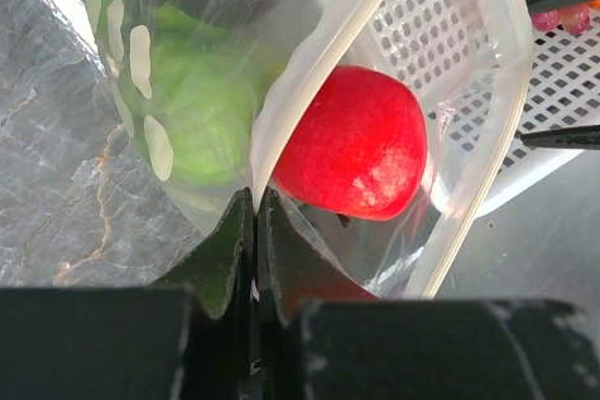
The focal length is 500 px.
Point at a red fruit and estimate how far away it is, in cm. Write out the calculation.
Position in the image: (351, 160)
Opposite edges: (330, 209), (395, 79)
Size in pixels = √((395 - 330)² + (209 - 79)²) = 145 px
Physical size ≈ 6.3 cm
Depth = focal length × physical size / size in pixels = 500 × 6.3 / 145 = 21.7 cm
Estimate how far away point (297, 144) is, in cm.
21.6
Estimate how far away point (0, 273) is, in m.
0.376
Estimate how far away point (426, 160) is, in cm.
21.8
